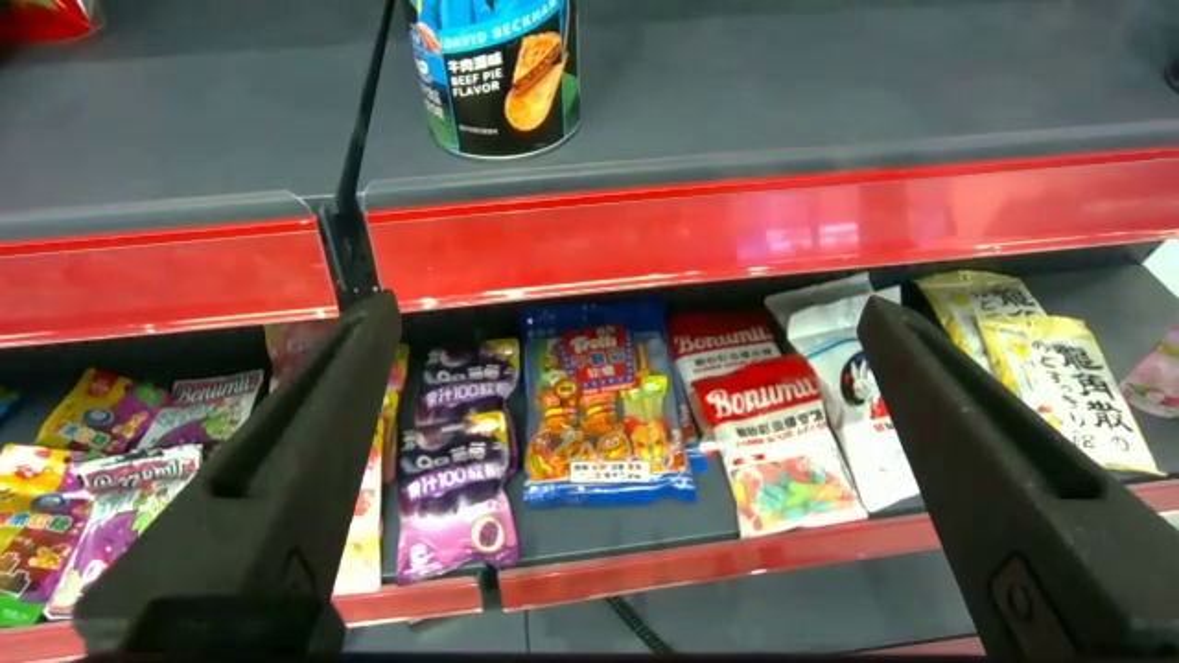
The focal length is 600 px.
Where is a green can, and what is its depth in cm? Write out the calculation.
Position in the image: (492, 74)
Endpoints: (419, 80), (579, 80)
Apparent size = 579 - 419 = 160 px
Real size ≈ 6.1 cm
Distance = focal length * real size / apparent size = 600 * 6.1 / 160 = 22.9 cm
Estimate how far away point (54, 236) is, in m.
0.22
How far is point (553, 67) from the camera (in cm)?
22.2
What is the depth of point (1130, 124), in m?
0.25
